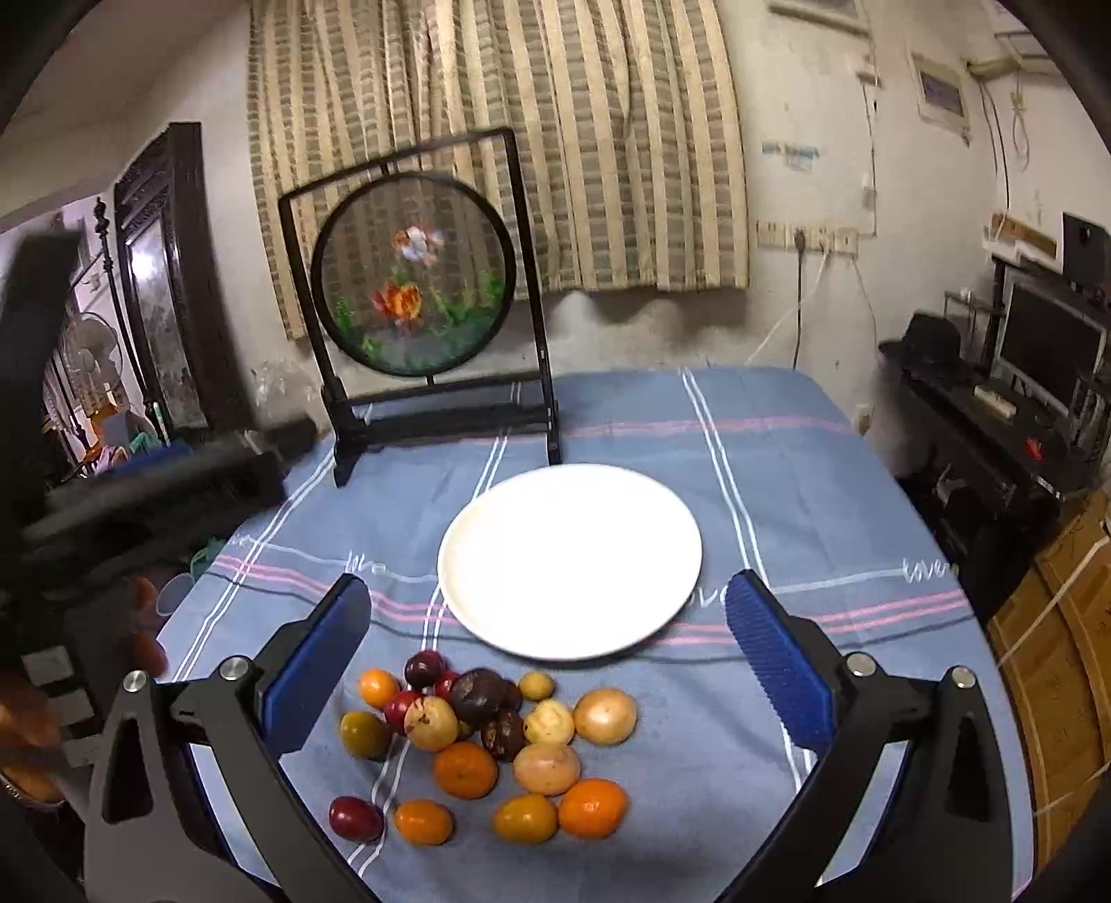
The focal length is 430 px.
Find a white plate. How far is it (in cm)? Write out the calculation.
Position in the image: (569, 562)
Edge pixels: (438, 578), (701, 546)
Size in the image = sqrt((701 - 438)^2 + (578 - 546)^2) = 265 px
Actual size: about 25.0 cm
Distance from the camera = focal length * actual size / size in the image = 430 * 25.0 / 265 = 40.6 cm
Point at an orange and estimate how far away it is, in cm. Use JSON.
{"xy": [464, 769], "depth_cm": 22.7}
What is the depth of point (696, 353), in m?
1.196
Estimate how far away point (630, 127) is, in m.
0.831
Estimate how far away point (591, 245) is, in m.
0.986
